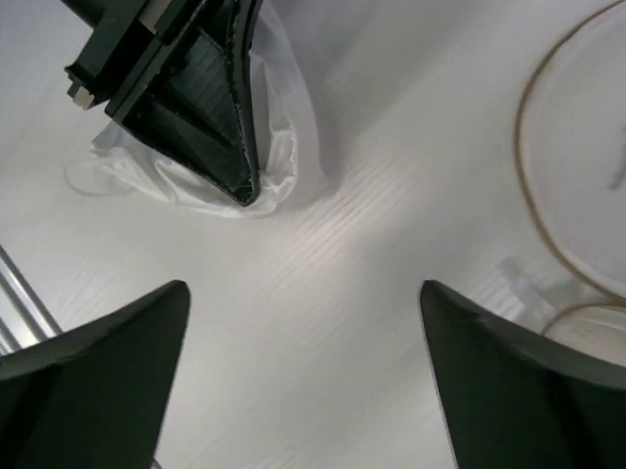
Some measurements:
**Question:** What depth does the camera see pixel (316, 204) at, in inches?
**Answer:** 10.6 inches

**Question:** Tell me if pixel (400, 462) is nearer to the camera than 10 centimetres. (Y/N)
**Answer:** N

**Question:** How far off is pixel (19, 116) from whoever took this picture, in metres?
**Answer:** 0.338 metres

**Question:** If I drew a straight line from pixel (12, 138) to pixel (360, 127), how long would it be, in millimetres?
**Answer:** 291 millimetres

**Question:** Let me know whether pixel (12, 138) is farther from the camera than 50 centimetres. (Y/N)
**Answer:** N

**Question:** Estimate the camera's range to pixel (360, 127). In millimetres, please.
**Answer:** 256 millimetres

